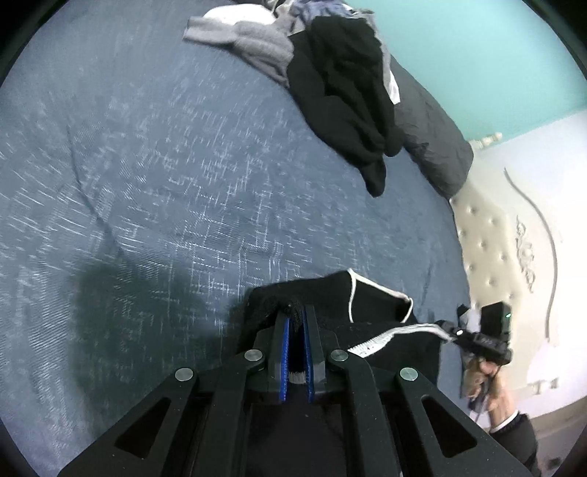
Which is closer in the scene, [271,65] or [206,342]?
[206,342]

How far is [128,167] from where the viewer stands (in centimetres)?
11.8

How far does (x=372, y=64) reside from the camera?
0.325 m

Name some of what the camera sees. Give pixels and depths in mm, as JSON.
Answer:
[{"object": "grey pillow", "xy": [437, 147], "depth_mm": 711}, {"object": "blue bedspread", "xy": [165, 176], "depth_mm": 138}]

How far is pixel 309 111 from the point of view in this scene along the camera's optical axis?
0.930ft

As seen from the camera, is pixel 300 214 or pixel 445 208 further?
pixel 445 208

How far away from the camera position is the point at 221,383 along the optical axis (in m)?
0.060

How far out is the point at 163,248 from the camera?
0.416 feet

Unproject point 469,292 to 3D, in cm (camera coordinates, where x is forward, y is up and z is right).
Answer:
(87.1, -20.7, 87.5)

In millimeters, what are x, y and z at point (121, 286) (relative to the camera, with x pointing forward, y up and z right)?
(101, -20, -99)

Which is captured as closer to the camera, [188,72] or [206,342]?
[206,342]

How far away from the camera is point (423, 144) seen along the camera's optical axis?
0.696 m

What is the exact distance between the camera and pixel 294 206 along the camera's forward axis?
223 millimetres

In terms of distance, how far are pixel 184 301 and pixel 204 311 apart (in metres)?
0.015

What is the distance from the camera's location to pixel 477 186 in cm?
91.3

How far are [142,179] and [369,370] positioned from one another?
0.168 m

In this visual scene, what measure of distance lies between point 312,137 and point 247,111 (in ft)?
0.345

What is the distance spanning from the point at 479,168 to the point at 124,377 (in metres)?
1.520
